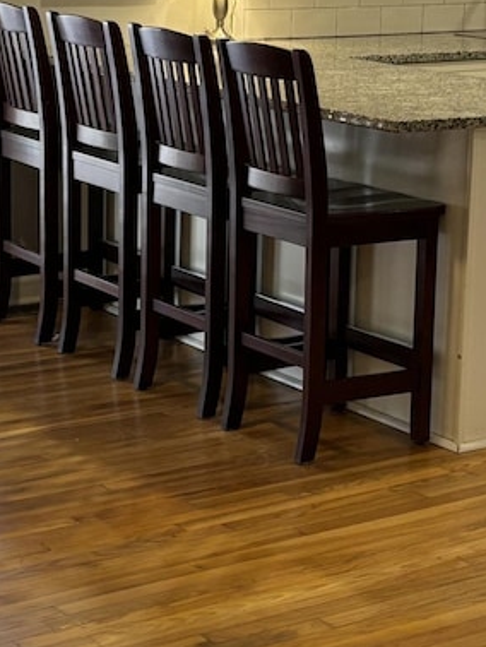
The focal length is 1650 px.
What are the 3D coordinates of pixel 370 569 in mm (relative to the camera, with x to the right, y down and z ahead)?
(280, 539, 3616)

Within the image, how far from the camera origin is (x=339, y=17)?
6515 mm

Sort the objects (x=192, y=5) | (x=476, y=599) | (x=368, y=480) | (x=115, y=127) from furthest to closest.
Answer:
(x=192, y=5) > (x=115, y=127) > (x=368, y=480) > (x=476, y=599)

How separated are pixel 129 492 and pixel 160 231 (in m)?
1.07

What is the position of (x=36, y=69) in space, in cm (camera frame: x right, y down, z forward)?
(-66, -81, 525)

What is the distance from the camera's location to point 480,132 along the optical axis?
166 inches

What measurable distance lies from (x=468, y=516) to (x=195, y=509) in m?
0.65

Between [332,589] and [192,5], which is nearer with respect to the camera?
[332,589]

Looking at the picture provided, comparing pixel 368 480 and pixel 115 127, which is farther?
pixel 115 127

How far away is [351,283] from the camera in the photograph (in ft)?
15.5

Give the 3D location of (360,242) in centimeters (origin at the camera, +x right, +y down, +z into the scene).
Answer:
(30, -21, 421)

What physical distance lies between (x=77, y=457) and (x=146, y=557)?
70 cm

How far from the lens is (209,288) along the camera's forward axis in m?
4.61

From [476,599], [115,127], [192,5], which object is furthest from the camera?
[192,5]

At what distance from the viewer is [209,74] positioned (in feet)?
14.5

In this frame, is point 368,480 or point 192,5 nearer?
point 368,480

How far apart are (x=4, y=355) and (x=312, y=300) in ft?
4.69

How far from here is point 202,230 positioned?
5.37 meters

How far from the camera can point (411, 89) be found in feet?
15.5

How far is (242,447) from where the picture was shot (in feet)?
14.5

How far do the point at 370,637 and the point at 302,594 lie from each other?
241mm

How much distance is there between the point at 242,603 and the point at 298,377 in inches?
62.8

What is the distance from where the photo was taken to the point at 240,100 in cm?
437
